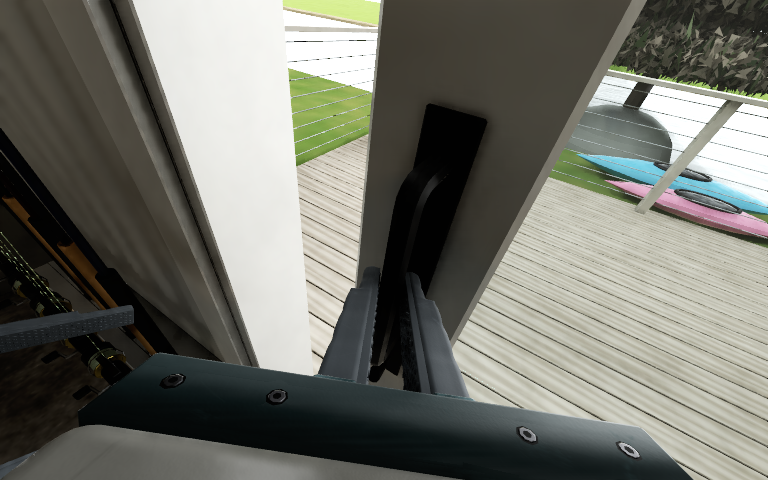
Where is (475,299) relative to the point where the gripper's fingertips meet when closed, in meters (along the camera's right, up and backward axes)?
(0.067, -0.014, -0.013)

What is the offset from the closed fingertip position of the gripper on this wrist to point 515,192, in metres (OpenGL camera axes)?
(0.071, 0.060, 0.047)

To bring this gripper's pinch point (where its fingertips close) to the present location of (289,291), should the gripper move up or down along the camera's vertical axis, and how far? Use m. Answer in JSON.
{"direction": "down", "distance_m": 0.069}

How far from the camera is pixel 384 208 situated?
21.5cm

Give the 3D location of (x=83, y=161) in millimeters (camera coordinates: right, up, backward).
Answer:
(-490, 128, -455)

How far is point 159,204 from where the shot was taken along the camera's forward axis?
1.089 feet

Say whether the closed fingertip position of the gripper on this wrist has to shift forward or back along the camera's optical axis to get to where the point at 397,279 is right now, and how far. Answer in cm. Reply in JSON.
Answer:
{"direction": "back", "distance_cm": 3.4}

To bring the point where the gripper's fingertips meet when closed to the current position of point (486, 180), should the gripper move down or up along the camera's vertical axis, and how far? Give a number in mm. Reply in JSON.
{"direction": "up", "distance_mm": 68}

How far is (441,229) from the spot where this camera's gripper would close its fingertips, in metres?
0.055

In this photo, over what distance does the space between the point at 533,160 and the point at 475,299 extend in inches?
4.50

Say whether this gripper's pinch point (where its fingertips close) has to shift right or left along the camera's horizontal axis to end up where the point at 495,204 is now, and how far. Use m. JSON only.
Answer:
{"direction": "right", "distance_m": 0.063}

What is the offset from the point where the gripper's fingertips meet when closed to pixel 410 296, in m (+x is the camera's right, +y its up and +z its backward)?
(0.011, 0.000, 0.045)

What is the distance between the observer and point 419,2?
136 mm

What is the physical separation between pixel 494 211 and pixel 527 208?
18 mm

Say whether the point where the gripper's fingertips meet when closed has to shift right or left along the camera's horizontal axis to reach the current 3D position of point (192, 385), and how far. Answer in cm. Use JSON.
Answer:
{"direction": "left", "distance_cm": 4.8}

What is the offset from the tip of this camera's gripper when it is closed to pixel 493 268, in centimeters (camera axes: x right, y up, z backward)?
(7.3, 1.3, 0.9)

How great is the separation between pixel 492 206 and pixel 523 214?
0.060 feet

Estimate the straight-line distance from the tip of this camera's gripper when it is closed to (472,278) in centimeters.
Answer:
6.2

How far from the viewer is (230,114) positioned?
30.2 centimetres

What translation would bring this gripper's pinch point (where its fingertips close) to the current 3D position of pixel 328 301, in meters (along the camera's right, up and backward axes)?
(-0.281, -0.273, -1.183)
